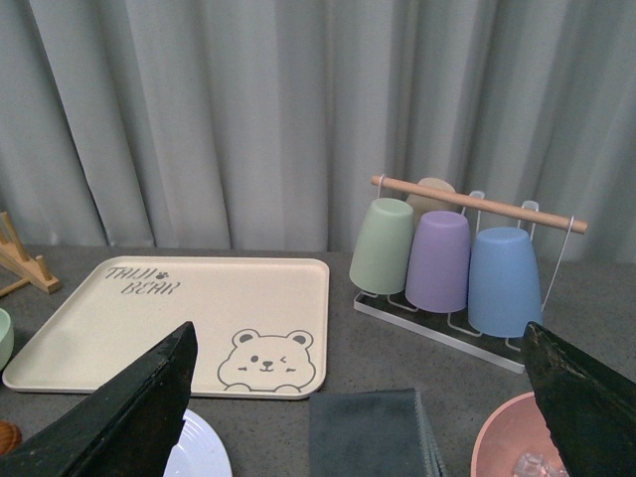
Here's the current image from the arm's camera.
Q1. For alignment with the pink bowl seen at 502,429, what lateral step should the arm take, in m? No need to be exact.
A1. 0.14 m to the right, approximately.

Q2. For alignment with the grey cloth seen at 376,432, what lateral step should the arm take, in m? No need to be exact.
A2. 0.05 m to the right, approximately.

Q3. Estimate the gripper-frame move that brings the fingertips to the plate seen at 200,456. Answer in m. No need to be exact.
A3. Move the gripper 0.11 m to the left, 0.27 m down and 0.13 m forward.

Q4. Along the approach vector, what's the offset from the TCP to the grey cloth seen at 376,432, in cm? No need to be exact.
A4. It's 17 cm.

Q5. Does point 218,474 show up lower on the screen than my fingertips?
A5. Yes.

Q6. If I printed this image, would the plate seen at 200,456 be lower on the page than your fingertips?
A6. Yes.

